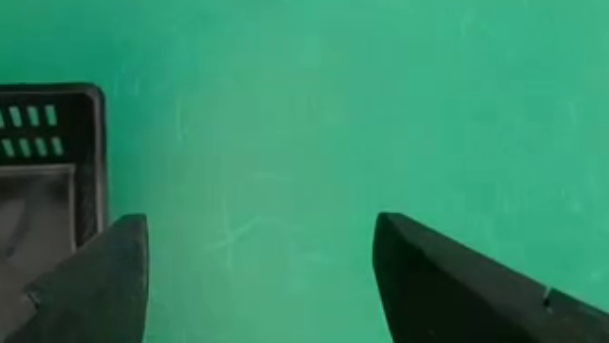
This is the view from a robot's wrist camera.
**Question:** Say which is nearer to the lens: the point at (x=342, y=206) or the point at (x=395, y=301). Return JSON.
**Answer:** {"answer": "point at (x=395, y=301)"}

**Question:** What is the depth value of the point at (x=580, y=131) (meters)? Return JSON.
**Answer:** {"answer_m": 0.336}

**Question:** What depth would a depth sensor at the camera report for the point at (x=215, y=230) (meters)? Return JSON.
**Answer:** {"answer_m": 0.269}

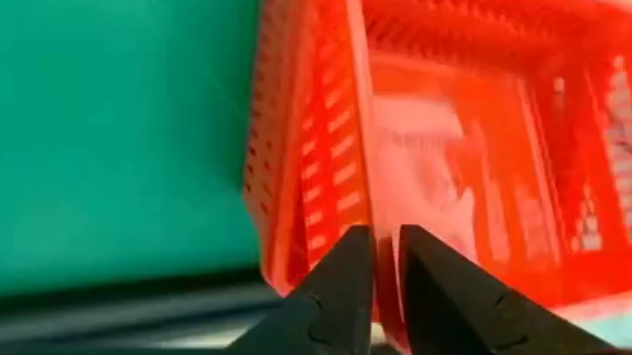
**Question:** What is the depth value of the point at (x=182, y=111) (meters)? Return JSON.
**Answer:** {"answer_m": 0.184}

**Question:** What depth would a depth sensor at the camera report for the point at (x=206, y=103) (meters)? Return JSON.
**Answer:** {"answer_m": 0.188}

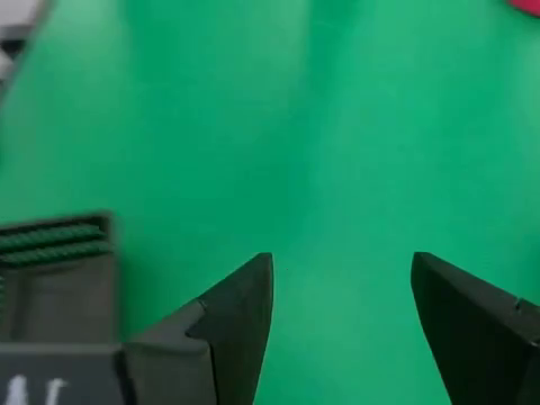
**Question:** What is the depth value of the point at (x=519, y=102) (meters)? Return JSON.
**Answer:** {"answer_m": 0.397}

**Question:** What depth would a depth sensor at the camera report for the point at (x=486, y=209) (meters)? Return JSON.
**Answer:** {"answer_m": 0.336}

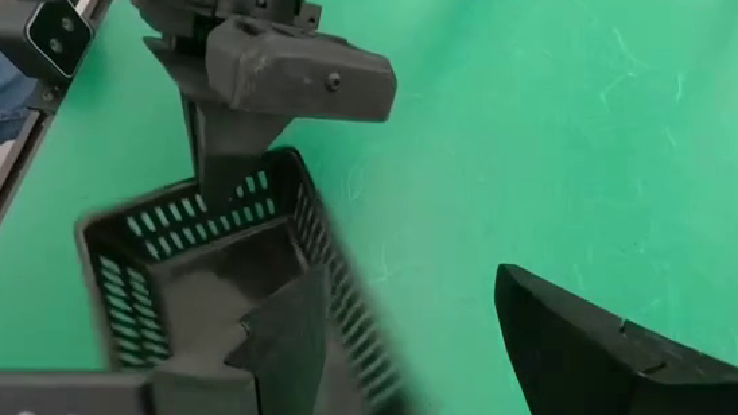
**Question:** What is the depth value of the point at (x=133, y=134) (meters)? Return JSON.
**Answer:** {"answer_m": 0.285}

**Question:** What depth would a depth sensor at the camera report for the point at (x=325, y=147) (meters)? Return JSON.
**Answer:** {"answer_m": 0.296}

